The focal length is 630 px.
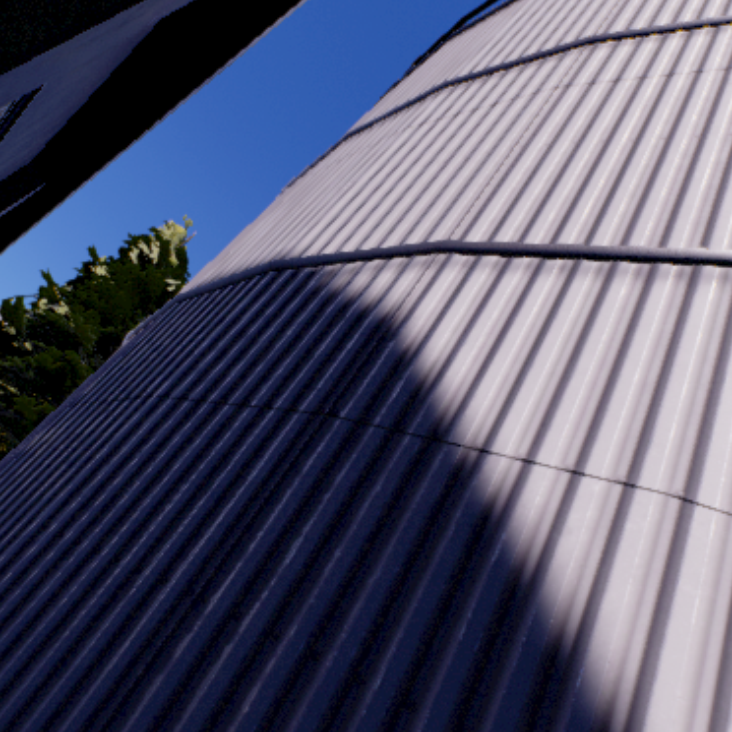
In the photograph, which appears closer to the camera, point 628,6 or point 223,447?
point 223,447

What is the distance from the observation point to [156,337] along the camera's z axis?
5.12m

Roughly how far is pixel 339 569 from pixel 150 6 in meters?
4.95

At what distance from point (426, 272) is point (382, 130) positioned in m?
3.48

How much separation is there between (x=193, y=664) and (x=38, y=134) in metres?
11.3

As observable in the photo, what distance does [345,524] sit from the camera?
2489 mm

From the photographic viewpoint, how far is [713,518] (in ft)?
6.87

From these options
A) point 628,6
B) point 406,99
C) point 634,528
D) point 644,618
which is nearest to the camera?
point 644,618

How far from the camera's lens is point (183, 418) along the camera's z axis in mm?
3551

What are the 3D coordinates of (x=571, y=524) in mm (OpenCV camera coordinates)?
(706, 543, 2203)

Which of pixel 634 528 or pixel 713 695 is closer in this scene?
pixel 713 695

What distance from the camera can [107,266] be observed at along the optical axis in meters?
18.0

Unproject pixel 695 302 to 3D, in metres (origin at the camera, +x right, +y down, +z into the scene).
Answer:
(1.45, -0.29, 2.79)

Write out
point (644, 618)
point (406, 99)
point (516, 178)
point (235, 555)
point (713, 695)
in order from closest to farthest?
point (713, 695) → point (644, 618) → point (235, 555) → point (516, 178) → point (406, 99)

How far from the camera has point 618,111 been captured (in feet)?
14.2

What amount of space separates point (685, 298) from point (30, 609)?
10.7 feet

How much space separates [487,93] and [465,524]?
14.9ft

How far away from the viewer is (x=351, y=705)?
6.52 ft

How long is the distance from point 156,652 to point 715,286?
109 inches

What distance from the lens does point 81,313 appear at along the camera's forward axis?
16.3m

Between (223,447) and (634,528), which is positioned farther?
(223,447)

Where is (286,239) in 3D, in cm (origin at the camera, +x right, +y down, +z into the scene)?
(-67, -106, 518)

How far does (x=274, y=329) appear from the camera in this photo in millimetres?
3895
